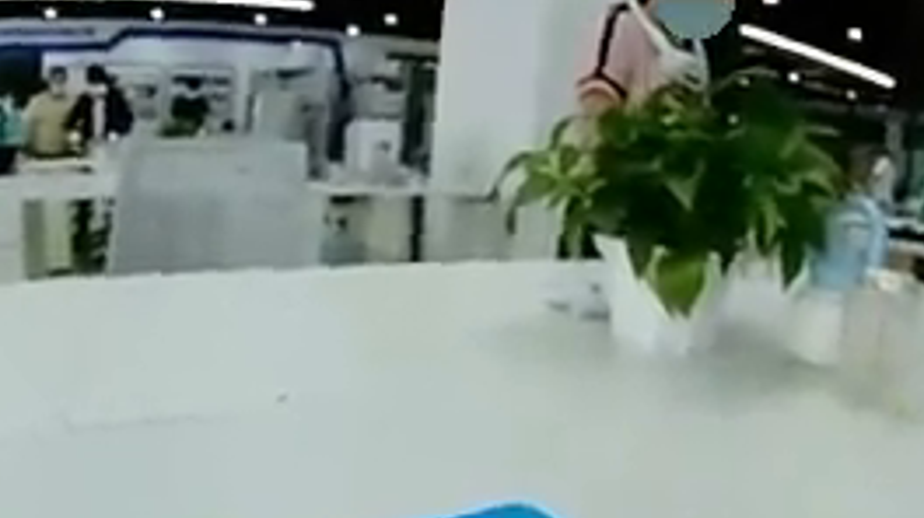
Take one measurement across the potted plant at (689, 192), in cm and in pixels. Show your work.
Actual span ≈ 29.2 cm
Opposite edges: (603, 257), (799, 110)
Apparent span = √((799 - 603)² + (257 - 110)²) = 245 px
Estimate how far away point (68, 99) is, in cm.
413.7
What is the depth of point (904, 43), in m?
1.87
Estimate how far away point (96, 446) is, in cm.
46.4
